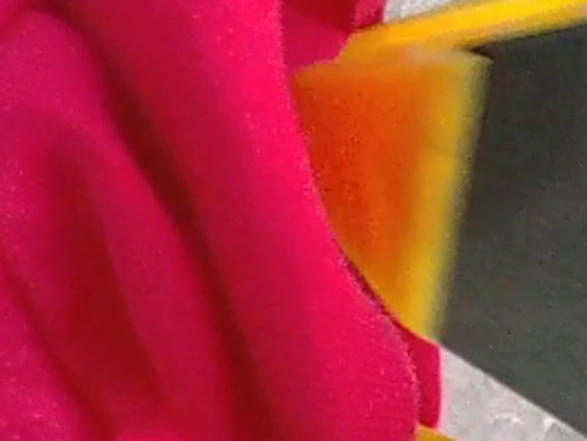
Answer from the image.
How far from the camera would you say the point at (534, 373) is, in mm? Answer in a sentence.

From the viewpoint of this photo, the point at (534, 373) is 102 mm away.

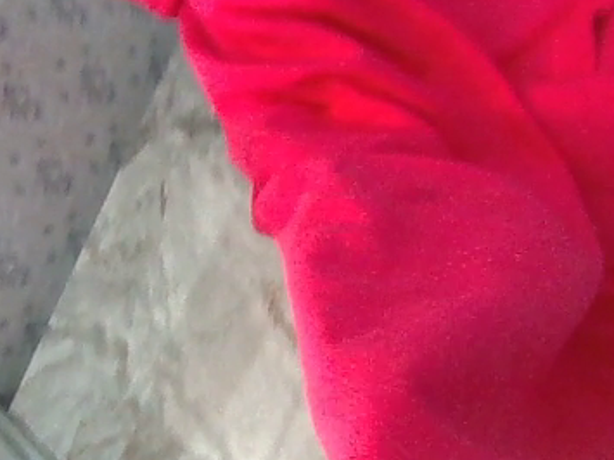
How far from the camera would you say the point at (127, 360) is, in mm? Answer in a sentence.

From the viewpoint of this photo, the point at (127, 360) is 600 mm away.

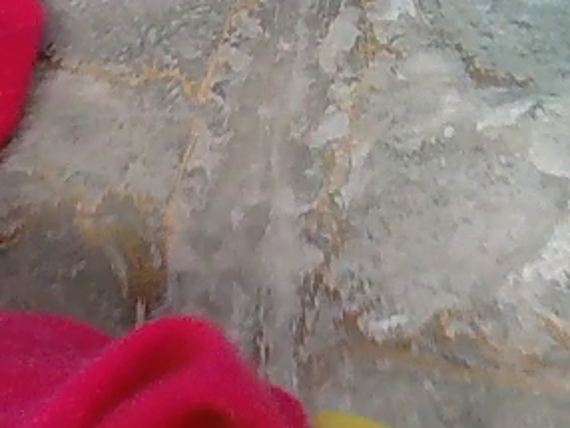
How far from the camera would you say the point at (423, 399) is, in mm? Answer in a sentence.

From the viewpoint of this photo, the point at (423, 399) is 193 mm away.

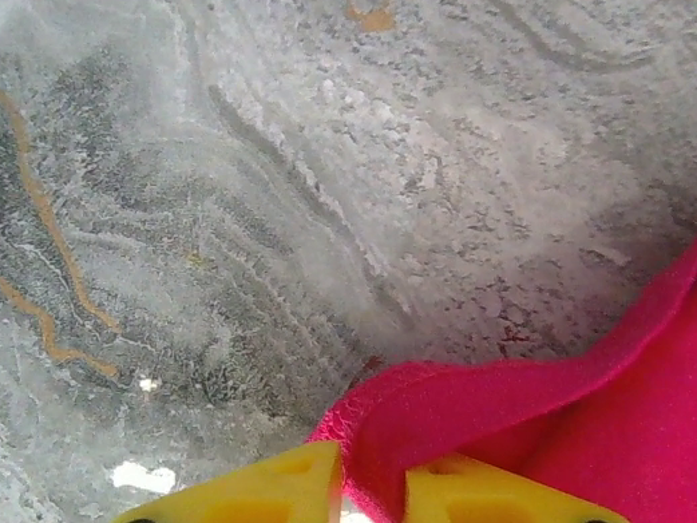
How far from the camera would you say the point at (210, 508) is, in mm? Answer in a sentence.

From the viewpoint of this photo, the point at (210, 508) is 68 mm away.

